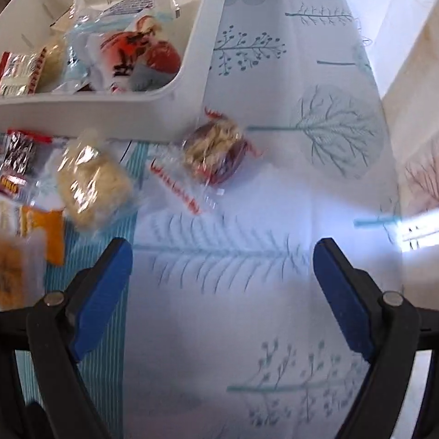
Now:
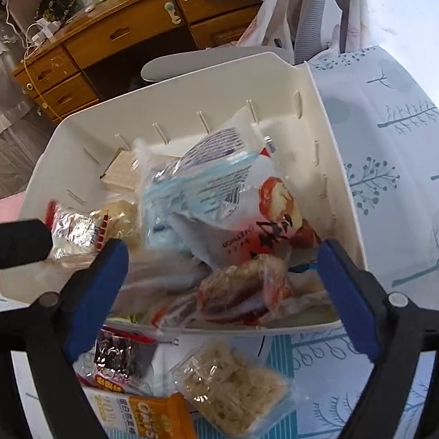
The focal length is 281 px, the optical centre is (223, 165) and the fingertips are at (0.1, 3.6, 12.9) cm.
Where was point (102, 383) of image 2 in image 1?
[4, 184]
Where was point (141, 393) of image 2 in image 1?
[31, 196]
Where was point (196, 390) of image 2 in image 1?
[65, 184]
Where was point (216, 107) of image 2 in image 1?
out of view
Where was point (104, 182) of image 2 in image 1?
[52, 29]
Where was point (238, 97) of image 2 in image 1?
out of view
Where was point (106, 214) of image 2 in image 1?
[44, 48]
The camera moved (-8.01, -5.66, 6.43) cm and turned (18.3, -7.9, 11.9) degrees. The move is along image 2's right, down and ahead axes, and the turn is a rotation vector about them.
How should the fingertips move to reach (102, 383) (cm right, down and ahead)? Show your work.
Match in image 1: (4, 184)
Lens distortion: too large to triangulate
Depth by eye ≈ 18.5 cm
Right of the camera ≈ -11.3 cm
Down from the camera ≈ 20.4 cm
From the fingertips = (right, down, depth) − fingertips = (-11.3, 20.4, 18.5) − (0.1, 3.6, 12.9) = (-11.4, 16.8, 5.6) cm
Between the fingers? no
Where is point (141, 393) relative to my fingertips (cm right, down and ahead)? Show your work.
Match in image 1: (31, 196)
Lens distortion: too large to triangulate
Depth by eye ≈ 18.2 cm
Right of the camera ≈ -7.3 cm
Down from the camera ≈ 20.4 cm
From the fingertips = (right, down, depth) − fingertips = (-7.3, 20.4, 18.2) − (0.1, 3.6, 12.9) = (-7.4, 16.8, 5.3) cm
Between the fingers? no
